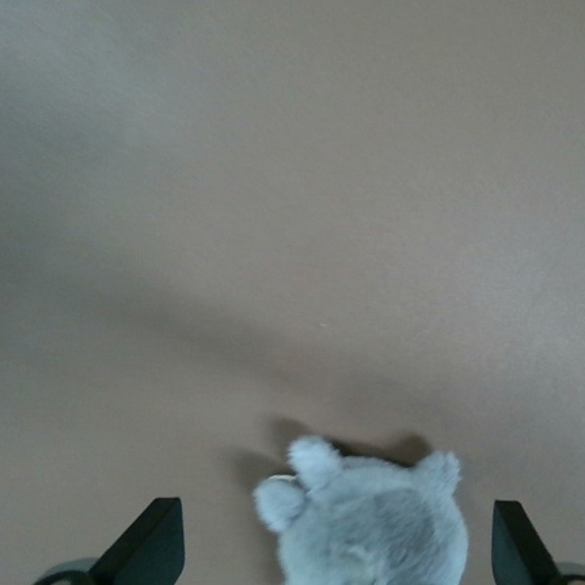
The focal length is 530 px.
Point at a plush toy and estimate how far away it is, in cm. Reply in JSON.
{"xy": [367, 565], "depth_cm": 23.1}
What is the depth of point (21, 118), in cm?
23.4
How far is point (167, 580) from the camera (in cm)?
14.1
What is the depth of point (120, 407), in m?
0.263
